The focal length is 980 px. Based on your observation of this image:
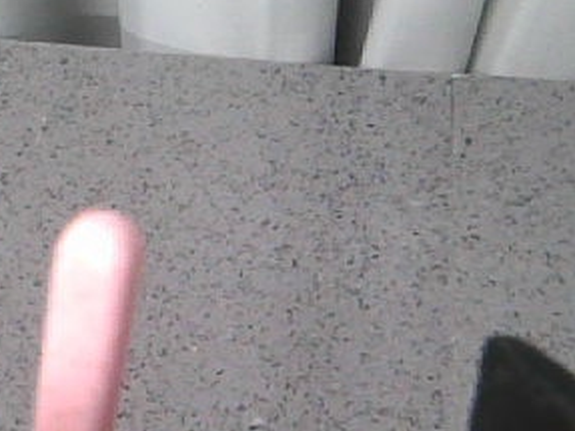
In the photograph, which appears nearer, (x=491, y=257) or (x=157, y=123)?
(x=491, y=257)

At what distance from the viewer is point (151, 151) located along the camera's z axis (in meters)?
0.374

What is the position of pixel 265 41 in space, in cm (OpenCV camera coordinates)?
(-0.9, -7.1, 40.3)

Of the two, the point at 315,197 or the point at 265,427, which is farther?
the point at 315,197

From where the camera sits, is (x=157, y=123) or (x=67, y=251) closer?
(x=67, y=251)

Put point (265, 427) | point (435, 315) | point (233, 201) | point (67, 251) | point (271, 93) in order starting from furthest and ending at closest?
point (271, 93) → point (233, 201) → point (435, 315) → point (265, 427) → point (67, 251)

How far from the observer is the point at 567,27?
0.387m

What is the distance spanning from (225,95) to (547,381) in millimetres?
301

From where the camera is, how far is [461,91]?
400 mm

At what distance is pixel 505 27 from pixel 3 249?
20.8 centimetres

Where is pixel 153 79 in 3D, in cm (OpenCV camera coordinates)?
(-5.5, -5.6, 39.9)

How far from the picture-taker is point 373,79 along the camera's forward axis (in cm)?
40.3

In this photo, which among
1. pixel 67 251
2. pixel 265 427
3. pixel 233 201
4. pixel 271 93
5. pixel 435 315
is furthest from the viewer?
pixel 271 93

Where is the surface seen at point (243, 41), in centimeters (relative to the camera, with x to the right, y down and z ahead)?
(-1.8, -7.2, 40.6)

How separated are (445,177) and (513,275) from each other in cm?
4.6

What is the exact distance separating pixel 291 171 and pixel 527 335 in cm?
10.0

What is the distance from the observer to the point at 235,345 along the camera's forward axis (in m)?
0.324

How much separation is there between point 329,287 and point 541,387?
0.237 metres

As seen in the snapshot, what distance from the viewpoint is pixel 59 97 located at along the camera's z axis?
39.0 centimetres

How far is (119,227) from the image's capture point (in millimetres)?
94

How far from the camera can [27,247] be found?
34.3 centimetres

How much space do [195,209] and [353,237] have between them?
5.7 cm

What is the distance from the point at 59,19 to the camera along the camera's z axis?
1.412ft
